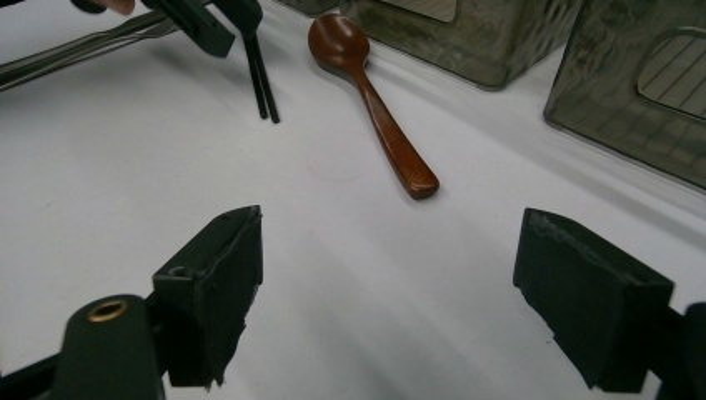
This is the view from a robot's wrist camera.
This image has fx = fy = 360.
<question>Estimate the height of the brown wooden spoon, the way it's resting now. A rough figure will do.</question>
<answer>1 inch</answer>
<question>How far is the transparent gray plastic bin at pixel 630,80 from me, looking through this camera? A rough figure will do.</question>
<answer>6 inches</answer>
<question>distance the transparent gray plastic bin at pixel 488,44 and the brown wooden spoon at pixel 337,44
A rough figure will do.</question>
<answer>4 inches</answer>
